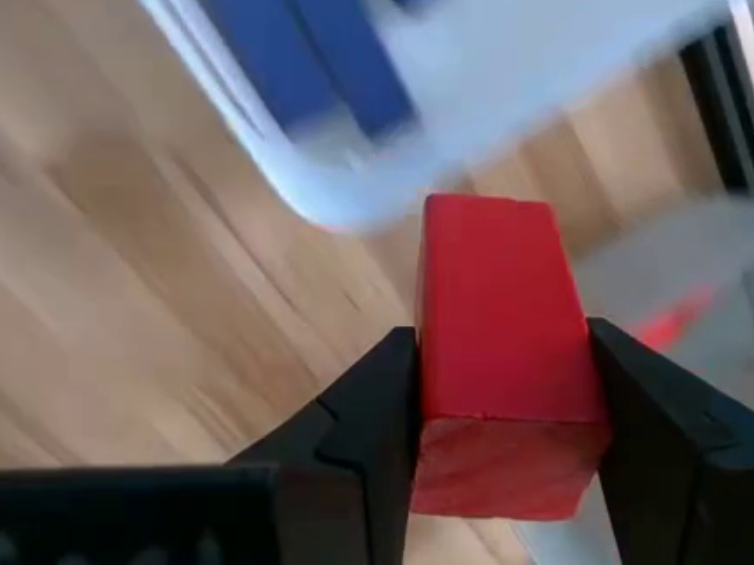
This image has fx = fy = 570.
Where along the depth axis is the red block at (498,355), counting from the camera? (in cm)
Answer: Roughly 9 centimeters.
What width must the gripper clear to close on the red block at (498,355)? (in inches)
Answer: I'd say 1 inch.
